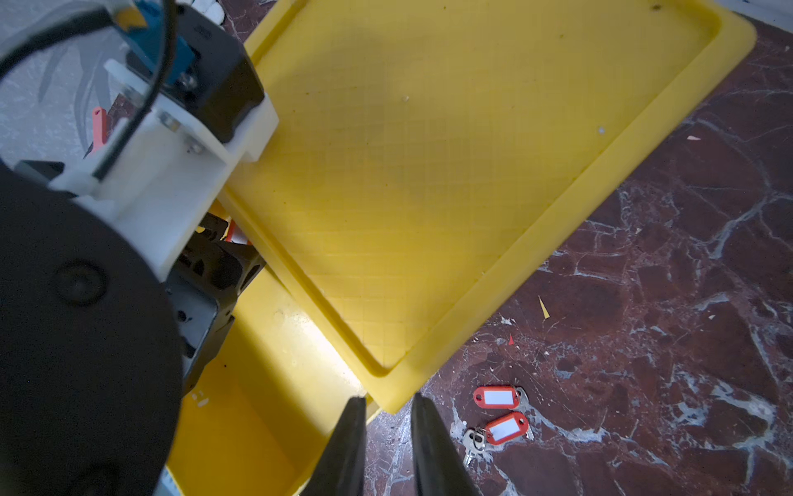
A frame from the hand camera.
Question: Considering only the image's vertical axis, to reach the yellow plastic drawer at [469, 118], which way does the red-tagged key at [508, 428] need to move?
Answer: Up

Question: Horizontally, is the gripper on the left of the yellow plastic drawer at [469, 118]?
Answer: Yes

Question: would the gripper's fingertips end up short of the red-tagged key at [508, 428] after going 3.8 inches forward?
Answer: Yes

Question: Tell me: is the red-tagged key at [508, 428] closer to or farther from the camera than the yellow plastic drawer at [469, 118]?
Answer: Farther

Question: In terms of horizontal position, does the gripper sit left of the red-tagged key at [508, 428]?
Answer: Yes

